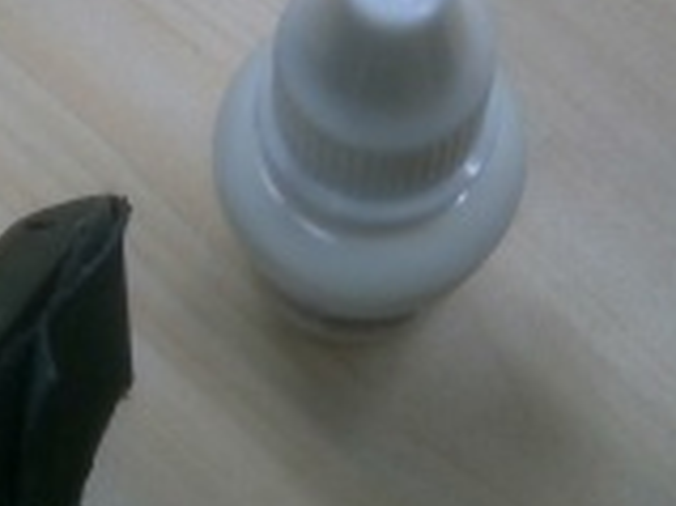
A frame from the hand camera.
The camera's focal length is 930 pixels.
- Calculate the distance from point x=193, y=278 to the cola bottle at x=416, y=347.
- I can't see the cola bottle here.
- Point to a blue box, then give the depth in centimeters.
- There isn't a blue box in this view.
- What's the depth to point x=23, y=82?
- About 14.0 centimetres
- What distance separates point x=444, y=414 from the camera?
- About 13.2 centimetres
